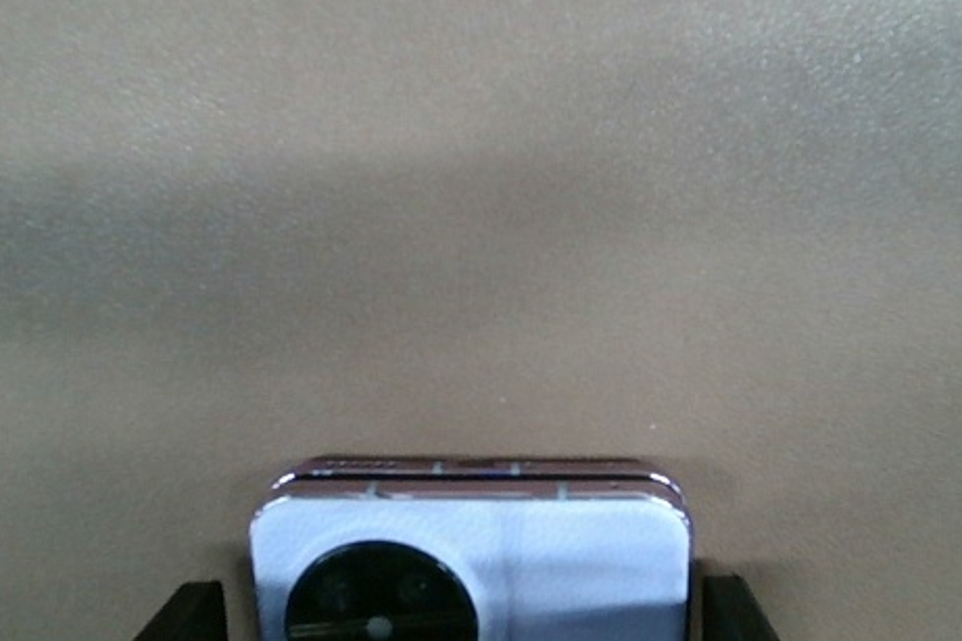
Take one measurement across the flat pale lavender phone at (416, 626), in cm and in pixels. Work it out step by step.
Actual span ≈ 6.9 cm
Endpoints: (261, 626), (685, 626)
Span in the image = 685 − 261 = 424 px
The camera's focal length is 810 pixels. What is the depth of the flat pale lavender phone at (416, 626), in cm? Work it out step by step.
Depth = focal length × actual span / span in the image = 810 × 6.9 / 424 = 13.2 cm
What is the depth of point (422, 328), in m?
0.138
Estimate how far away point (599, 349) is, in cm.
13.8
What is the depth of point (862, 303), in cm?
13.6
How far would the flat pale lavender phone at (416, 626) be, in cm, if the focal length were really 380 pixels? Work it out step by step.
Depth = focal length × actual span / span in the image = 380 × 6.9 / 424 = 6.2 cm
